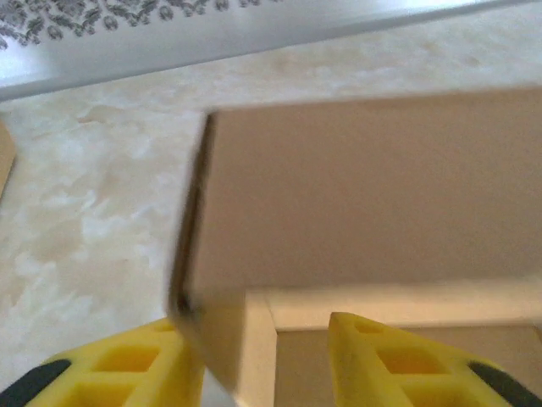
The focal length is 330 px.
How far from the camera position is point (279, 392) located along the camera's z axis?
0.176m

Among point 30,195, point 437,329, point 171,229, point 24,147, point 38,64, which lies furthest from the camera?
point 38,64

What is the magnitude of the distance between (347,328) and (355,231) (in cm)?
3.3

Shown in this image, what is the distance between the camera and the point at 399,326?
0.189 meters

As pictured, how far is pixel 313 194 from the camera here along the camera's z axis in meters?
0.062

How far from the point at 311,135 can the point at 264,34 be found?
0.355 metres

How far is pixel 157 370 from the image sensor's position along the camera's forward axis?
61 mm

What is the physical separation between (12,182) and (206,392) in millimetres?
248

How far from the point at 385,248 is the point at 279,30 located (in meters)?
0.383

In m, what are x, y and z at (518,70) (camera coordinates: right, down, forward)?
(0.234, -0.125, 0.304)

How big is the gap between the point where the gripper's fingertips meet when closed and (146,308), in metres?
0.142

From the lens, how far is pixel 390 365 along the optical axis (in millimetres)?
71

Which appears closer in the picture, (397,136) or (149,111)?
(397,136)

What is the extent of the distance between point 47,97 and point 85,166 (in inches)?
5.21

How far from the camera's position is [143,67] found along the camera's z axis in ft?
1.251

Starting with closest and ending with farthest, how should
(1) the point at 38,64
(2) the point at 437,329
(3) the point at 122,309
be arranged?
(2) the point at 437,329 < (3) the point at 122,309 < (1) the point at 38,64

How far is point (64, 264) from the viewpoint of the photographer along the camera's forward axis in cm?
23.4

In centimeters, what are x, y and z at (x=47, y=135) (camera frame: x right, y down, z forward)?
(-21.0, -6.9, 31.9)

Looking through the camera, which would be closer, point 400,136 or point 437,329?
point 400,136

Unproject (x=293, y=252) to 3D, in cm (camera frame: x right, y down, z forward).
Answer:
(0.5, 0.8, 5.6)

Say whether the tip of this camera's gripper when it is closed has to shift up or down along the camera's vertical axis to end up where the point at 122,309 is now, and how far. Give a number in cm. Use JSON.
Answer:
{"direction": "down", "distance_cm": 3.2}

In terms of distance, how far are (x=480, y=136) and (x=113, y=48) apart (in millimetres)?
400

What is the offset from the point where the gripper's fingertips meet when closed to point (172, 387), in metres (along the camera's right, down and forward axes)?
(-0.018, 0.000, -0.031)

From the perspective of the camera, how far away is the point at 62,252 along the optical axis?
9.47 inches

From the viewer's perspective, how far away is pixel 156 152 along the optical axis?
0.290 meters

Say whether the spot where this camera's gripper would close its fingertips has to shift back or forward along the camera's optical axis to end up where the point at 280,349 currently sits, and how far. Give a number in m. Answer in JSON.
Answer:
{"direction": "forward", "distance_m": 0.094}

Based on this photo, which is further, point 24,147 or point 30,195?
point 24,147
